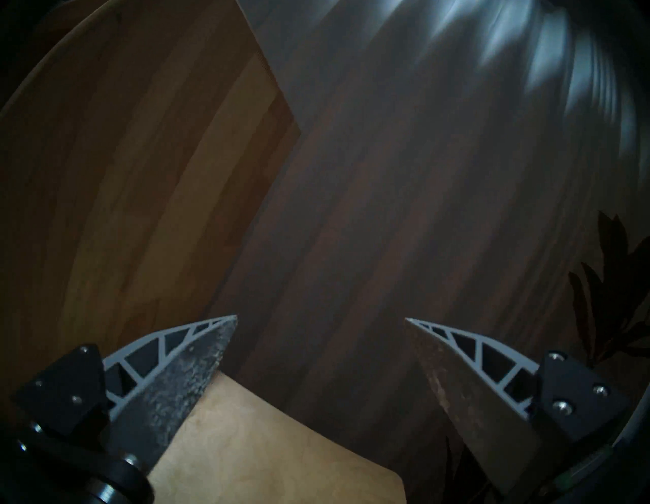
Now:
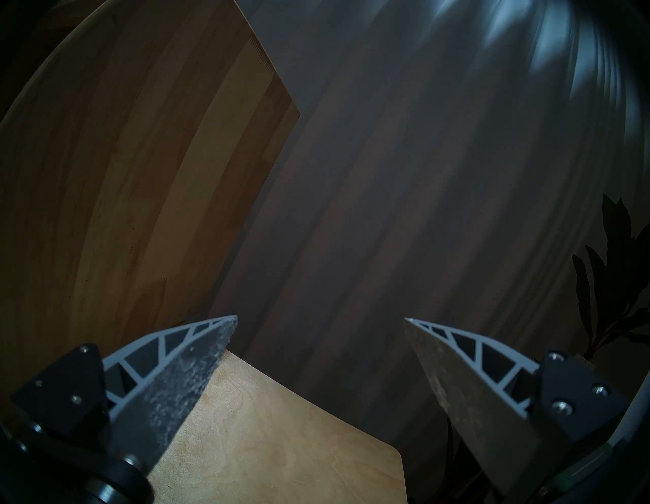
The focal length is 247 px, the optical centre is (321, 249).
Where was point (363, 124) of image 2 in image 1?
[361, 143]
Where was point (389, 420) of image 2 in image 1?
[387, 442]
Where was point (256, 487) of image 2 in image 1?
out of view
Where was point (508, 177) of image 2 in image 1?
[504, 195]
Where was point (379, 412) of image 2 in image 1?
[376, 434]
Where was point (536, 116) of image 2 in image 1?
[531, 135]
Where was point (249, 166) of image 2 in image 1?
[249, 183]
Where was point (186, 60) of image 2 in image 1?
[190, 70]
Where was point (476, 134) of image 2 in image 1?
[472, 153]
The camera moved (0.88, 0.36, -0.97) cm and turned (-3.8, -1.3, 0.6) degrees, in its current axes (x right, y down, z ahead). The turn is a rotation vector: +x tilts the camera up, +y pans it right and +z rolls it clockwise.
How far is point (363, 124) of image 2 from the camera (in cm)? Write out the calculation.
Match in image 1: (361, 143)
Lens distortion: small
Corrected for the turn = (361, 143) rotated by (3.8, 1.3, -0.6) degrees = (367, 122)
Parallax in x = 367 - 363 = 4 px, too small to triangulate
Depth by eye ≈ 83.6 cm
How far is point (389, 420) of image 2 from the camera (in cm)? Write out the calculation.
Match in image 1: (387, 442)
Lens distortion: too large to triangulate
Depth by eye ≈ 90.4 cm
